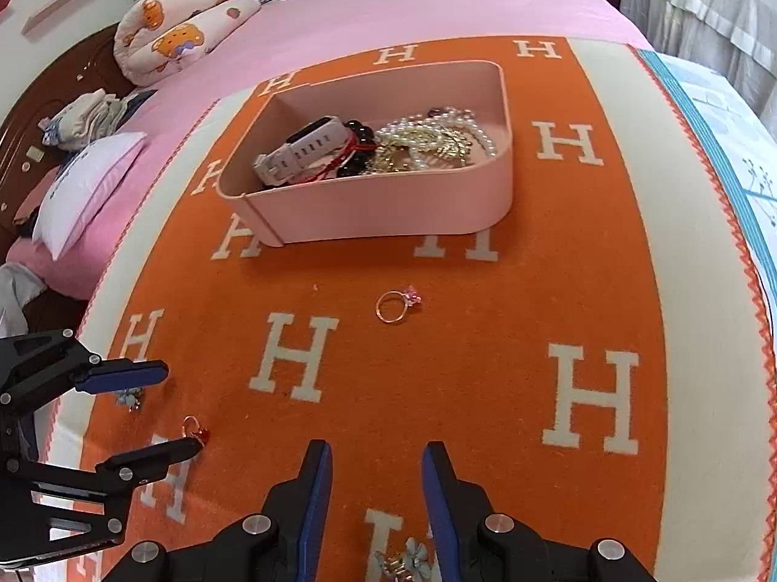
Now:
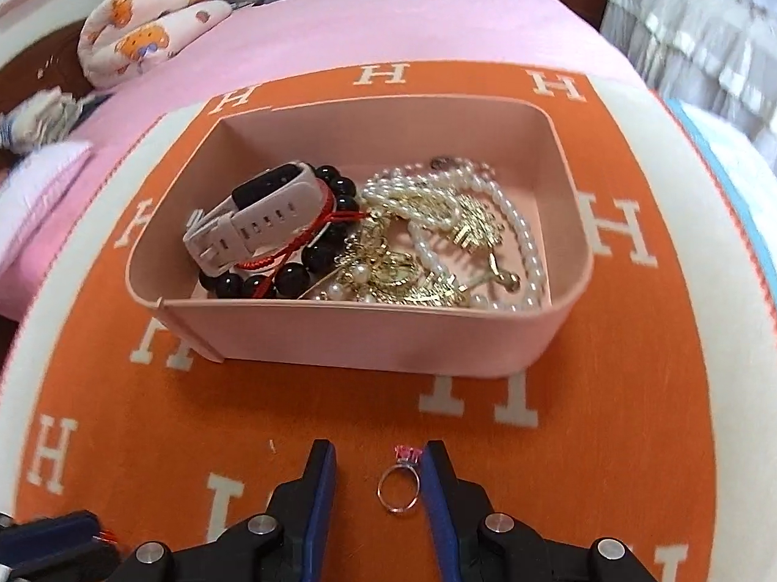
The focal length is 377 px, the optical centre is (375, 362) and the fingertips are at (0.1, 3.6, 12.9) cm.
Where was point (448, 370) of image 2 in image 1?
[434, 231]
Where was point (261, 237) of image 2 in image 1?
[309, 157]
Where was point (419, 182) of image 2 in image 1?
[417, 123]
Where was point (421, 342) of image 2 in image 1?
[415, 206]
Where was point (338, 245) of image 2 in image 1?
[361, 166]
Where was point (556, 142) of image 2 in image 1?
[502, 84]
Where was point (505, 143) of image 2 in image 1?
[478, 92]
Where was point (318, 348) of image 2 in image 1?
[347, 217]
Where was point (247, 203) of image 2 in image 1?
[298, 138]
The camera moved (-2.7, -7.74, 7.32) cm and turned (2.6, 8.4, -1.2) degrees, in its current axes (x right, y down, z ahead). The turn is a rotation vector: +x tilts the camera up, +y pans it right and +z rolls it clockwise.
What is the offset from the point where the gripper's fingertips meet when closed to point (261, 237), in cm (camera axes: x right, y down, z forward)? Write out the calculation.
In image 1: (309, 157)
Lens distortion: too large to triangulate
Depth ≈ 15.3 cm
Right of the camera ≈ -4.9 cm
Down from the camera ≈ -5.5 cm
From the fingertips = (right, down, depth) - fingertips = (-4.9, -5.5, 15.3) - (0.1, 3.6, 12.9) = (-5.0, -9.1, 2.4) cm
Would the fingertips close on that exact spot? no
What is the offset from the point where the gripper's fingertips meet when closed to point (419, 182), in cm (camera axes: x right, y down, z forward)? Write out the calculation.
In image 1: (417, 123)
Lens distortion: too large to triangulate
Depth ≈ 19.9 cm
Right of the camera ≈ 2.6 cm
Down from the camera ≈ -10.4 cm
From the fingertips = (right, down, depth) - fingertips = (2.6, -10.4, 19.9) - (0.1, 3.6, 12.9) = (2.5, -14.0, 7.0) cm
Would the fingertips close on that exact spot? no
